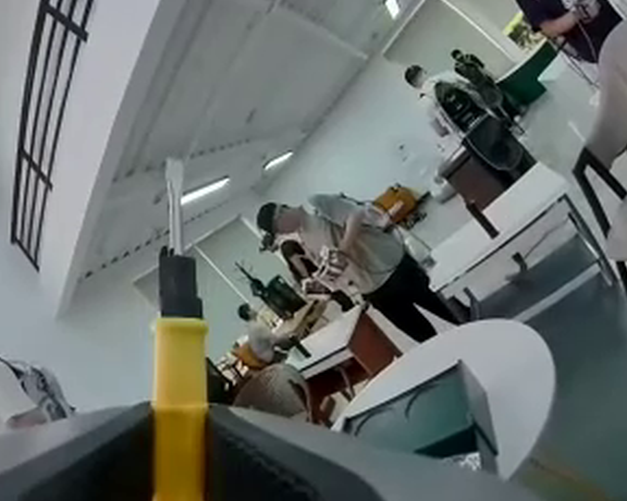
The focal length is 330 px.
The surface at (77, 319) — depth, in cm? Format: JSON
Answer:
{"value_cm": 334.8}
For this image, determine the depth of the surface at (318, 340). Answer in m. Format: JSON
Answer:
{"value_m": 2.172}
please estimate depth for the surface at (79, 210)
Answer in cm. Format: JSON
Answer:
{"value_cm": 217.8}
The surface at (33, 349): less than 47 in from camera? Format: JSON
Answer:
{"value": false}
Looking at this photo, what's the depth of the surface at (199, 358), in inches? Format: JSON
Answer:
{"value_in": 3.8}
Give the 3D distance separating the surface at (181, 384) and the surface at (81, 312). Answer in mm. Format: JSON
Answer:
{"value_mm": 4476}
